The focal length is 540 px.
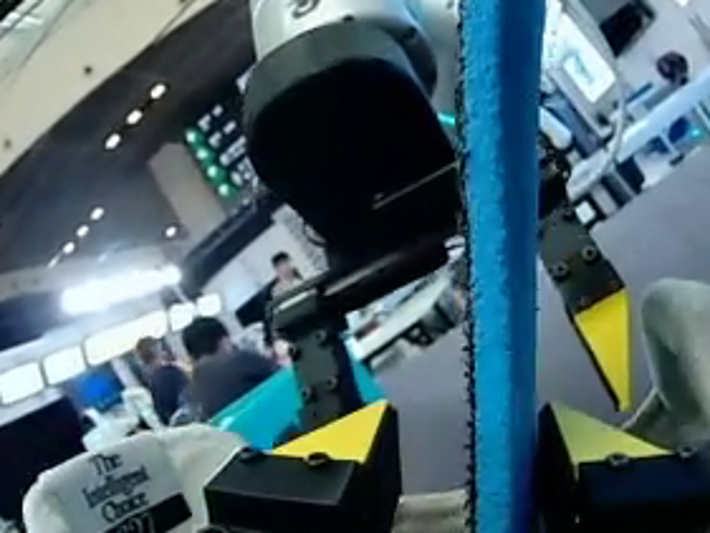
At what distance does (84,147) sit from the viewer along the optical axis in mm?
6393

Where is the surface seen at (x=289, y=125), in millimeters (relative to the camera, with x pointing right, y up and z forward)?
(-24, 48, 180)

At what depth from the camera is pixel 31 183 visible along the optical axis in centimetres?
594.5

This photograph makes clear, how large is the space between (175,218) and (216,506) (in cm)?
734.6

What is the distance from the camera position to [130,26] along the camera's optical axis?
5373 millimetres

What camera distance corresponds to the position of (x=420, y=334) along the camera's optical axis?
211.8 cm

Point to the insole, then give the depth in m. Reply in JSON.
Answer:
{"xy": [501, 213], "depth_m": 0.077}

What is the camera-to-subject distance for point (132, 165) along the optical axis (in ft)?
22.26

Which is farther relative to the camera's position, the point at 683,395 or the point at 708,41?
the point at 708,41

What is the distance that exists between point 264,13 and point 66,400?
6.76 metres

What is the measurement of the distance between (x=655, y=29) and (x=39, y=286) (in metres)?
7.86

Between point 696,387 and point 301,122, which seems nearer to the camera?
point 696,387

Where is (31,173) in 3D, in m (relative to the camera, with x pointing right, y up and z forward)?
(-4.165, 0.999, 5.816)

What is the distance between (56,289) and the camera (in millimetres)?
6445

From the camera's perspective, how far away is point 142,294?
6897 millimetres

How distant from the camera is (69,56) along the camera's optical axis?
521.9 cm

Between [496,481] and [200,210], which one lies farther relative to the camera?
[200,210]

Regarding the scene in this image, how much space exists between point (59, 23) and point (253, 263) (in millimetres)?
3963
